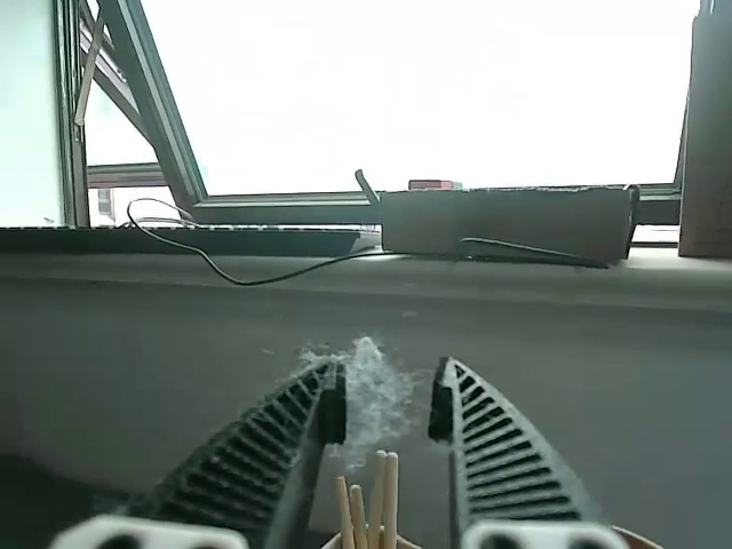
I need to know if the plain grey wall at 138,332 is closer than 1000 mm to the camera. yes
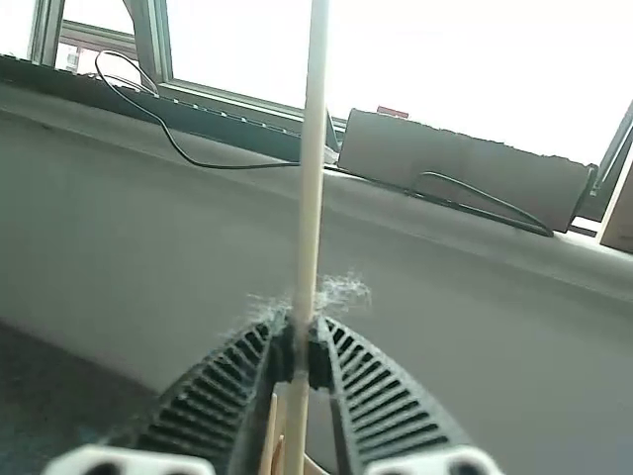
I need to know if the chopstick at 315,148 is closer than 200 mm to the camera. yes
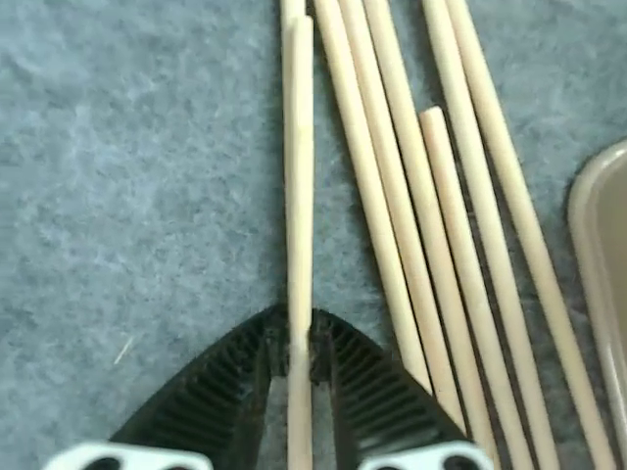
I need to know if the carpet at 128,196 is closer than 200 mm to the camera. yes
